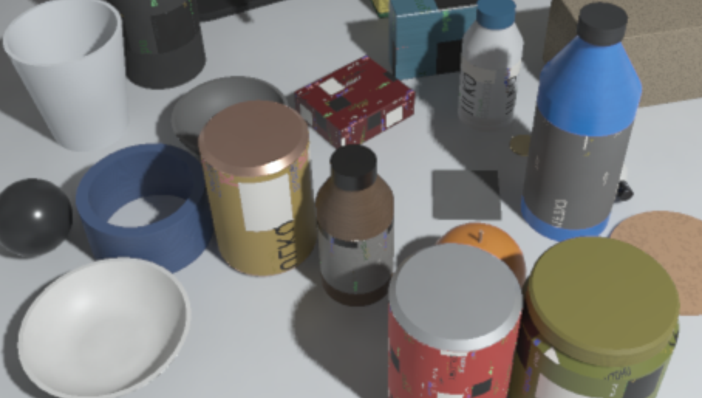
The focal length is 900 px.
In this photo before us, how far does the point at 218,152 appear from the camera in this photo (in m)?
0.584

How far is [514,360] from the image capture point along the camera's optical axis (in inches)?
21.60

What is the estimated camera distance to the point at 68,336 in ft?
2.019

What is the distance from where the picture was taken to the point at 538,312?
49.8 centimetres

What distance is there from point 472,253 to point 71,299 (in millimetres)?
285

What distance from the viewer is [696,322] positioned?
2.023 feet

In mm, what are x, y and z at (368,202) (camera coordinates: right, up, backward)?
(11, -2, -570)

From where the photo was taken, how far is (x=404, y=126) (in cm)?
75.9

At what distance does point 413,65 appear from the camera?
2.593 feet

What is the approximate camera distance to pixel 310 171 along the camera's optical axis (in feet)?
2.009

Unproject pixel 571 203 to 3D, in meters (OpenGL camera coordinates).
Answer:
(0.155, -0.003, -0.636)

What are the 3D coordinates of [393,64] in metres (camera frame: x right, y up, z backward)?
(0.038, 0.121, -0.798)

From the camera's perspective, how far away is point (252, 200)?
0.590 metres
